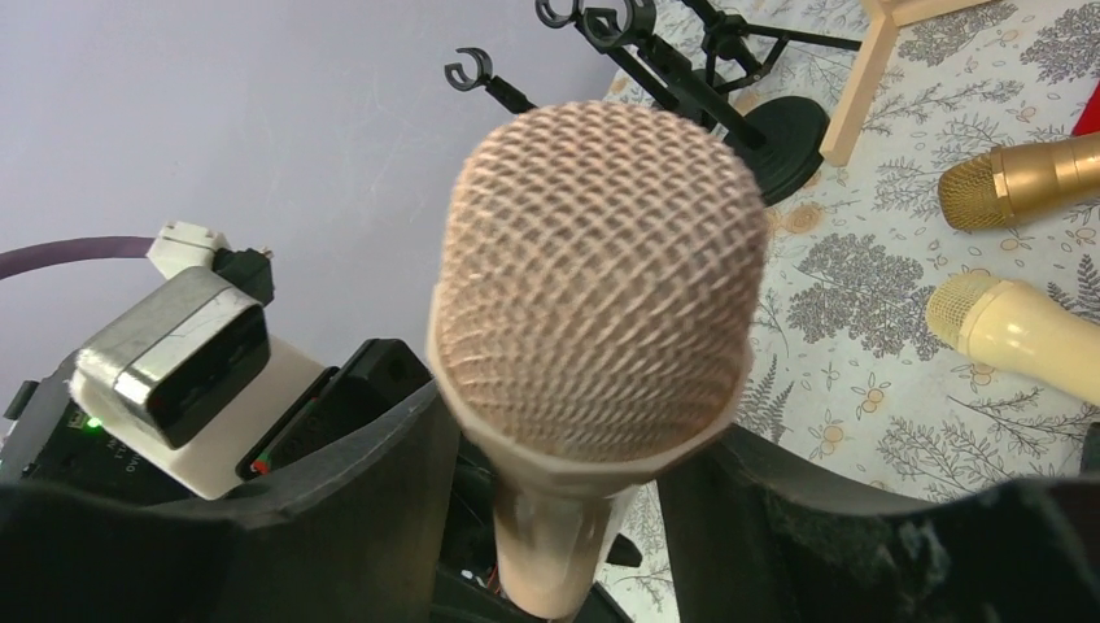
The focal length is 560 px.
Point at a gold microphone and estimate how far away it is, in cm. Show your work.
Location: (1021, 181)
Edge pixels: (1016, 145), (1026, 223)
Size in the image = √((1026 − 1016)² + (223 − 145)²) = 79 px
Physical size ≈ 4.4 cm
Depth = focal length × physical size ÷ size in the image = 560 × 4.4 ÷ 79 = 31.2 cm
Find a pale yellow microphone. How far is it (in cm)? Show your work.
Location: (995, 318)
Edge pixels: (1007, 370), (1036, 289)
Size in the image = √((1036 − 1007)² + (370 − 289)²) = 86 px
Physical size ≈ 4.4 cm
Depth = focal length × physical size ÷ size in the image = 560 × 4.4 ÷ 86 = 28.7 cm
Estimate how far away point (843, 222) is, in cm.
43.0
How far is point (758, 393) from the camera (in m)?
0.427
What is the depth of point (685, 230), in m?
0.066
